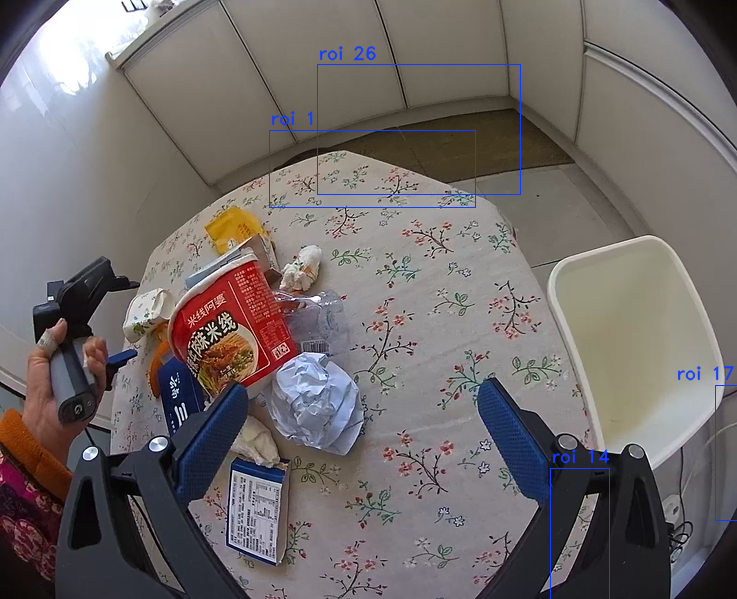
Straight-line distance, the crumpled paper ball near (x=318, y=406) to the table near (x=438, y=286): 15.6 centimetres.
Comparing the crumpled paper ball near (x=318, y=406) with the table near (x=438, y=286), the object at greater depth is the table.
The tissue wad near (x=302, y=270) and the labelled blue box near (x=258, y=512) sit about 23.5 centimetres from each other.
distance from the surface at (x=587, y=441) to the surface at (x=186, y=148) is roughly 122.6 centimetres
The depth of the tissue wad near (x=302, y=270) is 28.2 centimetres.
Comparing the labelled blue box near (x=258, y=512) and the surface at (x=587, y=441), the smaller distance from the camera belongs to the surface at (x=587, y=441).
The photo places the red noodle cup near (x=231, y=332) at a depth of 19.2 centimetres.
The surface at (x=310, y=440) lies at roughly 19.0 centimetres from the camera.
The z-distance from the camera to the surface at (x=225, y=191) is 100.4 centimetres.
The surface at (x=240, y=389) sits 10.2 centimetres from the camera.
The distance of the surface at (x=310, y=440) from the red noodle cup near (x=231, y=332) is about 9.9 centimetres.
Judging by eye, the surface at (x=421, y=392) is 21.8 centimetres from the camera.
